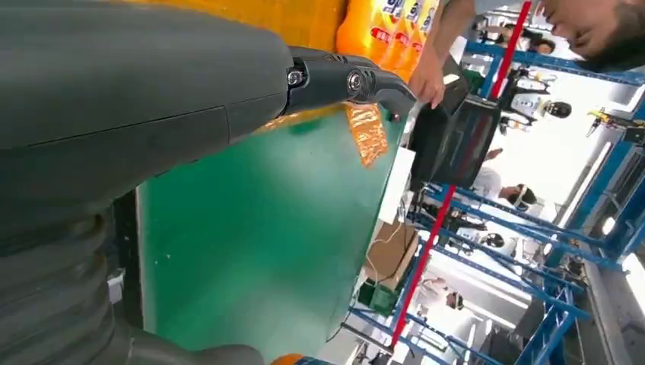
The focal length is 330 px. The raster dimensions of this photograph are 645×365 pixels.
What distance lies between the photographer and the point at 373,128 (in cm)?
60.9

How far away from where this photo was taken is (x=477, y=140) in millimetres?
1760

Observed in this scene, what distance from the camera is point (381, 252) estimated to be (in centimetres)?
119.6

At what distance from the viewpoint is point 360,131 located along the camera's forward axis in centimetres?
58.0
